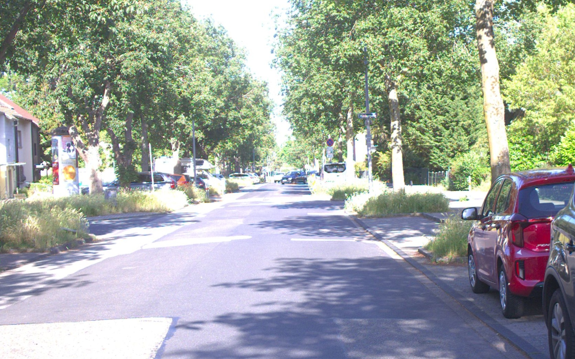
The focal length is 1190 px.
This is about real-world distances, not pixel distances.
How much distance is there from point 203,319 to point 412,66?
24869 millimetres

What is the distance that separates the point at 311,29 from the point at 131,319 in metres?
27.2

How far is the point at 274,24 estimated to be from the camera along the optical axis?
38550mm

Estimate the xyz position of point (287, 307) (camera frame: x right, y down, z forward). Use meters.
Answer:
(0.00, 1.41, 13.20)

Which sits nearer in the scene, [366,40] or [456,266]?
[456,266]

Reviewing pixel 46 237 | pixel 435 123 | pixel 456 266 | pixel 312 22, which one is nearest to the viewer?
pixel 456 266

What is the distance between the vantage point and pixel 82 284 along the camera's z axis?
16817 millimetres

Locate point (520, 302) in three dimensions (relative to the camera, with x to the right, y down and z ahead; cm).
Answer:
(230, 120, 1172)

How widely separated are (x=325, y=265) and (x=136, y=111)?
40.2m

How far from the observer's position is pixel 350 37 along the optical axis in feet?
130

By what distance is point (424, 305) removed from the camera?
1343cm

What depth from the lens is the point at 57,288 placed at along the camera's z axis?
16.4 meters

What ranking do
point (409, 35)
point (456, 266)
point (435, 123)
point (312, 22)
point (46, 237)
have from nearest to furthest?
point (456, 266) < point (46, 237) < point (409, 35) < point (312, 22) < point (435, 123)

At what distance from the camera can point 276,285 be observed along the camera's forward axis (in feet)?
51.0

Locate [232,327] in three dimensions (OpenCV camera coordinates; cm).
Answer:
(-54, 143, 1157)

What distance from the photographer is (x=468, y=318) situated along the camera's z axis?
1236 centimetres

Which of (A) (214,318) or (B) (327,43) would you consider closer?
(A) (214,318)

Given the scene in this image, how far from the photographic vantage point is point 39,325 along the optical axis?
39.2 feet

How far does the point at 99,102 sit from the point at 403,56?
16826mm

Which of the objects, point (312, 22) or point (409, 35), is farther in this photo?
point (312, 22)

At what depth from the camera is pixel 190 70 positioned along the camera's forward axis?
189 feet

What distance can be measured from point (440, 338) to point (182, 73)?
47.7m

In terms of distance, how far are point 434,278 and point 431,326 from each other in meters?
5.08
